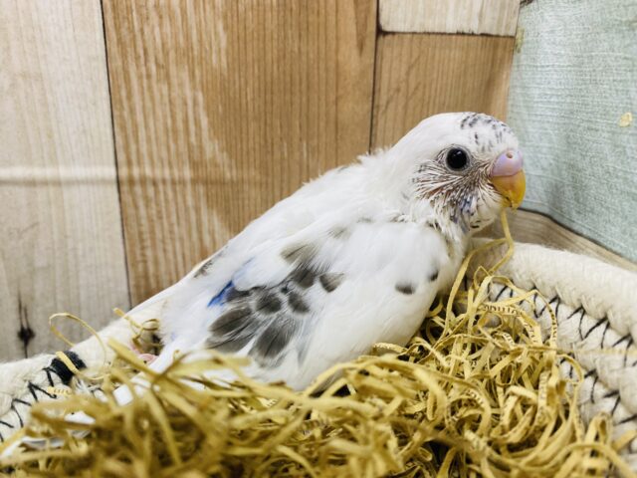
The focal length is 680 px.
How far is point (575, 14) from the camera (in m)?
0.178
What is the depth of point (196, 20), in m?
0.192
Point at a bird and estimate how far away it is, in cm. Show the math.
Pixel: (345, 255)
Endpoints: (121, 395), (516, 147)
Size in the image = √((516 - 121)² + (395 - 147)²) = 466 px
Actual size ≈ 11.5 cm
Depth = focal length · actual size / size in the image = 680 · 11.5 / 466 = 16.8 cm
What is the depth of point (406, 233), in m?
0.167
